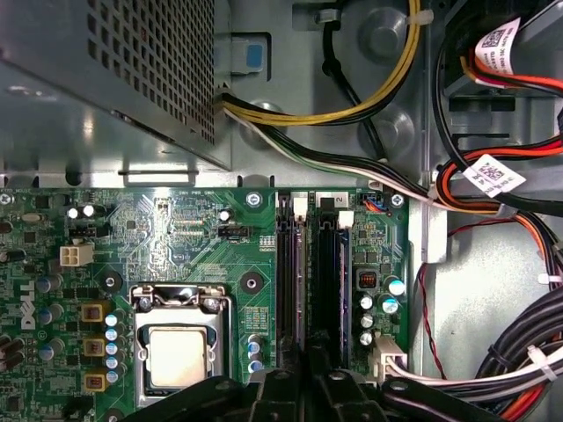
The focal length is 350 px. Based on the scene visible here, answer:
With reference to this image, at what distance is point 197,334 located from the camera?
177 millimetres

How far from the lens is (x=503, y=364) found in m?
0.132

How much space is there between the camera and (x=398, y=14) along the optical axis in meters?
0.182

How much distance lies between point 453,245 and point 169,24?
172mm

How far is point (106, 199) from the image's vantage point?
0.182m

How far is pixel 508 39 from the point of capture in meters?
0.113

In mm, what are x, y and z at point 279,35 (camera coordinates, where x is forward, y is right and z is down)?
(187, -1, -97)

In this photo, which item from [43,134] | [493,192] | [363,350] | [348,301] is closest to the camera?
[43,134]

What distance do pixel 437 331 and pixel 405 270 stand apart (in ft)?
0.151

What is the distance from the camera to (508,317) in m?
0.194

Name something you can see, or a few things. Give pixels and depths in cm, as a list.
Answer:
- silver processor (180,352): 17.8 cm
- white plug (387,356): 15.7 cm
- green motherboard (158,220): 18.2 cm
- ram (345,280): 15.4 cm
- perforated grey power supply (105,70): 6.2 cm

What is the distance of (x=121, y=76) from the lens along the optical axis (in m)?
0.069

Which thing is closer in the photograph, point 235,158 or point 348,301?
point 348,301

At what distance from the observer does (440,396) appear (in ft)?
0.312

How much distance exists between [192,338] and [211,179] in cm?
8.3

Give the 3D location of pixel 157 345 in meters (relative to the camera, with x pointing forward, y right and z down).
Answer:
(0.178, -0.064, 0.067)

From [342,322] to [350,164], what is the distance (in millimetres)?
76

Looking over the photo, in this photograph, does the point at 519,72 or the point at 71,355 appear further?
the point at 71,355
